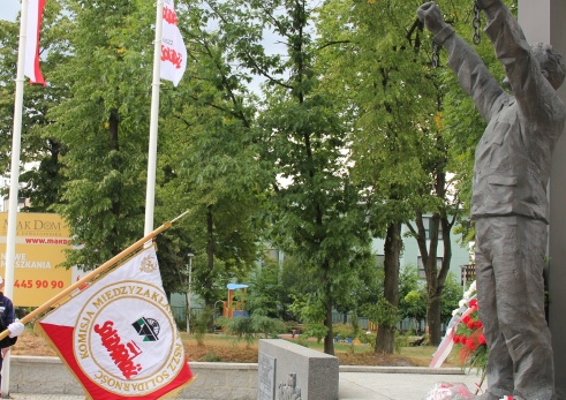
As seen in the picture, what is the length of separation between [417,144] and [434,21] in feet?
41.6

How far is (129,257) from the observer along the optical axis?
294 inches

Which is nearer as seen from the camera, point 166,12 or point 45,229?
point 166,12

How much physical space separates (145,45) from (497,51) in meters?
13.1

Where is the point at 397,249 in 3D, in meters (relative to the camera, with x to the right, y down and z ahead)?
(2.73, 1.19, 20.04)

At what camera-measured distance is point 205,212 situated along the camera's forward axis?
26.4 m

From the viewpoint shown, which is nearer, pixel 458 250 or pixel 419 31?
pixel 419 31

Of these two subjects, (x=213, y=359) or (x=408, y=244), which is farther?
(x=408, y=244)

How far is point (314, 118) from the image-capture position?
55.2 ft

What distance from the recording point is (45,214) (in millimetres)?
27504

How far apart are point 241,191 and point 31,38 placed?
501 centimetres

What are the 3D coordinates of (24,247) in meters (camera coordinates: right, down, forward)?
(-8.64, 1.58, 27.32)

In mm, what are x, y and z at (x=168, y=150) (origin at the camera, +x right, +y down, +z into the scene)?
(-3327, -1445, 24001)

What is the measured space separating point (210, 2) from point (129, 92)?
263cm

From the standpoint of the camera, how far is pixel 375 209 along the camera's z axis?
17512mm

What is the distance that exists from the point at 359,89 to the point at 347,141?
1.17 m

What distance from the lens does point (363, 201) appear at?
17971 millimetres

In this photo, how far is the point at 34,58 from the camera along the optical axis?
14.2 metres

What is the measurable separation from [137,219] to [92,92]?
3826 millimetres

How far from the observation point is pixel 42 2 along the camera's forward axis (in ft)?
46.6

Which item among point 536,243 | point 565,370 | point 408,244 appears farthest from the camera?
point 408,244

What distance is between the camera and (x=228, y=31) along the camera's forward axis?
679 inches

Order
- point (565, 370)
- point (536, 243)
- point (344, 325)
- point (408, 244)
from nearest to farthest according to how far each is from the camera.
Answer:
point (536, 243), point (565, 370), point (344, 325), point (408, 244)
